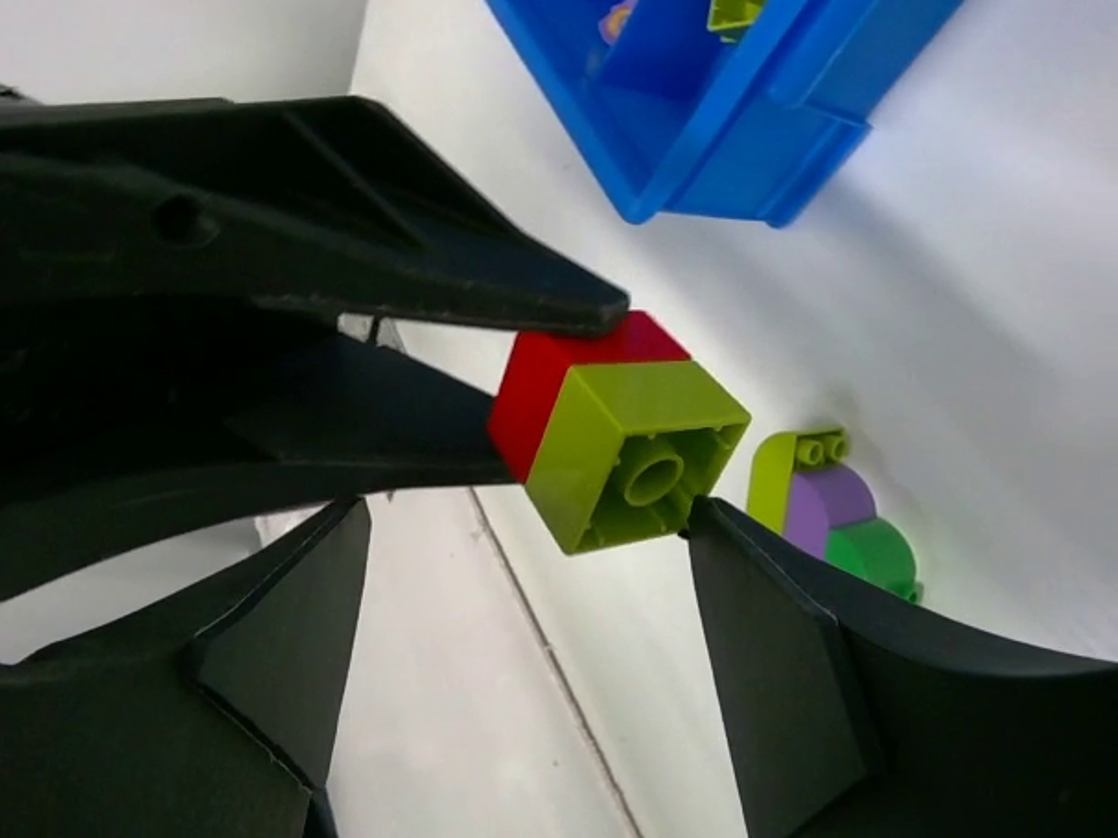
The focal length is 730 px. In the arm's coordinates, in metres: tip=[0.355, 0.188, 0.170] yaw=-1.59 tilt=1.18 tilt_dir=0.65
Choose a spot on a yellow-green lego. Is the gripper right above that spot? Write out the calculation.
Yellow-green lego: pixel (641, 439)
Where the gripper would land: (969, 454)
Offset right in the image ≈ 0.022 m, after correcting for the viewing angle (in raw pixels, the point is left of the landing spot)
Offset up in the image ≈ 0.015 m
Image right, in the arm's axes = (cos(yaw), sin(yaw)) = (cos(-1.59), sin(-1.59)) = (-0.019, -1.000)
Image up, in the arm's axes = (-sin(yaw), cos(yaw)) = (1.000, -0.019)
Move = offset right * image right + offset up * image up = 0.022 * (-0.019, -1.000) + 0.015 * (1.000, -0.019) = (0.015, -0.022) m
New position = tip + move = (0.355, 0.188) + (0.015, -0.022) = (0.370, 0.166) m
Distance to move = sqrt(0.015^2 + (-0.022)^2) = 0.027 m
Lined up (within 0.02 m)? 0.027 >= 0.02, so no
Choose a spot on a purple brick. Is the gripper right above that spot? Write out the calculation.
Purple brick: pixel (829, 498)
Where the gripper would land: (969, 454)
Offset right in the image ≈ -0.038 m
Offset up in the image ≈ -0.019 m
Image right, in the arm's axes = (cos(yaw), sin(yaw)) = (cos(-1.59), sin(-1.59)) = (-0.019, -1.000)
Image up, in the arm's axes = (-sin(yaw), cos(yaw)) = (1.000, -0.019)
Move = offset right * image right + offset up * image up = -0.038 * (-0.019, -1.000) + (-0.019) * (1.000, -0.019) = (-0.018, 0.038) m
New position = tip + move = (0.355, 0.188) + (-0.018, 0.038) = (0.337, 0.226) m
Distance to move = sqrt((-0.018)^2 + 0.038^2) = 0.042 m
Lined up (within 0.02 m)? 0.042 >= 0.02, so no
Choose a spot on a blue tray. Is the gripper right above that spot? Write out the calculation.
Blue tray: pixel (837, 28)
Where the gripper would land: (969, 454)
Offset right in the image ≈ -0.004 m
Offset up in the image ≈ 0.129 m
Image right, in the arm's axes = (cos(yaw), sin(yaw)) = (cos(-1.59), sin(-1.59)) = (-0.019, -1.000)
Image up, in the arm's axes = (-sin(yaw), cos(yaw)) = (1.000, -0.019)
Move = offset right * image right + offset up * image up = -0.004 * (-0.019, -1.000) + 0.129 * (1.000, -0.019) = (0.129, 0.002) m
New position = tip + move = (0.355, 0.188) + (0.129, 0.002) = (0.484, 0.190) m
Distance to move = sqrt(0.129^2 + 0.002^2) = 0.129 m
Lined up (within 0.02 m)? 0.129 >= 0.02, so no
